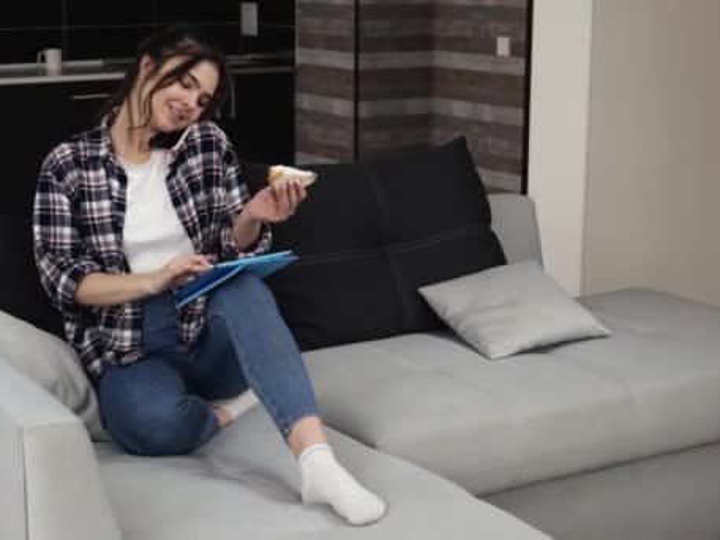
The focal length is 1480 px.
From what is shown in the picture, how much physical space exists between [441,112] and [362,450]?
3.26 meters

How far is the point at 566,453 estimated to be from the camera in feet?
10.4

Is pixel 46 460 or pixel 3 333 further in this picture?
pixel 3 333

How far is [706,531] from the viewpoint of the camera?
3.45 m

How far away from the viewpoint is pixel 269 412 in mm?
2737

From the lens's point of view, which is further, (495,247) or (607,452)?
(495,247)

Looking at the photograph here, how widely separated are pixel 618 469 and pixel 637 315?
2.19 ft

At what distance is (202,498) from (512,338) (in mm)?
1137

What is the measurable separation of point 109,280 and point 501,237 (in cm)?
147

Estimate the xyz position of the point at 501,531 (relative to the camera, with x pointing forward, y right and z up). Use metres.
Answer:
(2.50, 0.24, -0.44)

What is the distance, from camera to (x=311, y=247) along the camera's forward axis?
141 inches

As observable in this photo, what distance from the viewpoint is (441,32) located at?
19.3 ft

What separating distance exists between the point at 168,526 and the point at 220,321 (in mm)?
497

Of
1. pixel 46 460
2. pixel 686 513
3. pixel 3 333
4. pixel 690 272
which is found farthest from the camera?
pixel 690 272

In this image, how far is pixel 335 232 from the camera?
3630 mm

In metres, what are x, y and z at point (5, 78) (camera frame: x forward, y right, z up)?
(6.07, -1.46, 0.79)

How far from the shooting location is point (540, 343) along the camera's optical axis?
3.52 meters

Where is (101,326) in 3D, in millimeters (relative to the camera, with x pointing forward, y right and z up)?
(2966, -521, -113)

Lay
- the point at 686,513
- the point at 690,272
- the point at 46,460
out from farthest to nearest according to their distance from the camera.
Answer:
the point at 690,272, the point at 686,513, the point at 46,460

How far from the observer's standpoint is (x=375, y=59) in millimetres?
5995

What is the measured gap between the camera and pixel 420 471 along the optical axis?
108 inches

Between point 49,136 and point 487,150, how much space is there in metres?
1.90

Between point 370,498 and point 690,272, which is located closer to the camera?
point 370,498
